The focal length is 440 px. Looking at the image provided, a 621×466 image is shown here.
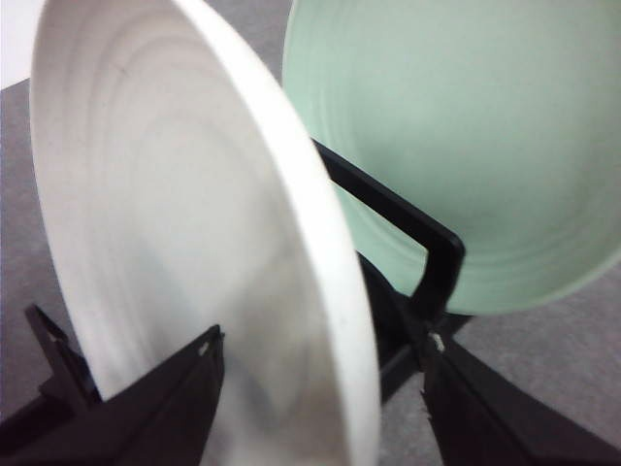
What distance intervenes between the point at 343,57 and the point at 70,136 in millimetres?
151

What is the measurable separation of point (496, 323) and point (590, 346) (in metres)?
0.047

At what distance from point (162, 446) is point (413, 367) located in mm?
163

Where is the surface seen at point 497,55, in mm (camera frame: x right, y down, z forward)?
(79, -80, 202)

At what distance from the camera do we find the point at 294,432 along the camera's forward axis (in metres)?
0.128

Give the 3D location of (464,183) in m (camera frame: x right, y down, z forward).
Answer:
(0.072, -0.025, 0.225)

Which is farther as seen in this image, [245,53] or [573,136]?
[573,136]

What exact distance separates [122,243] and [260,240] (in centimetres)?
11.7

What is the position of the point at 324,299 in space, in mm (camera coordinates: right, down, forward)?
(0, 12, 77)

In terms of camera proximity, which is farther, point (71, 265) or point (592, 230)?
point (71, 265)

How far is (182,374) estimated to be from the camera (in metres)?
0.097

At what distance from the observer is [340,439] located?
3.36 inches

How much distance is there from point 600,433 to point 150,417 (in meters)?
0.214

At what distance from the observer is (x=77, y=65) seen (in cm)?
17.7

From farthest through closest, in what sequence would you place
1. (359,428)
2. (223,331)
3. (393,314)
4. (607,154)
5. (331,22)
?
(331,22), (393,314), (607,154), (223,331), (359,428)

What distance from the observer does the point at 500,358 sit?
0.774 ft

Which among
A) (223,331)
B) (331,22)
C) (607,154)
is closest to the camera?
(223,331)

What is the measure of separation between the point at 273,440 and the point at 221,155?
0.291ft

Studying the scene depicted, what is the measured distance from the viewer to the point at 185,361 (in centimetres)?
10.3

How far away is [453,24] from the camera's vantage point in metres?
0.212

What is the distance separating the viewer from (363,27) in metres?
0.245

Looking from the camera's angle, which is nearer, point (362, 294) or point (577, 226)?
point (362, 294)

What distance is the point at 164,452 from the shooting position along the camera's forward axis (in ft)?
0.284
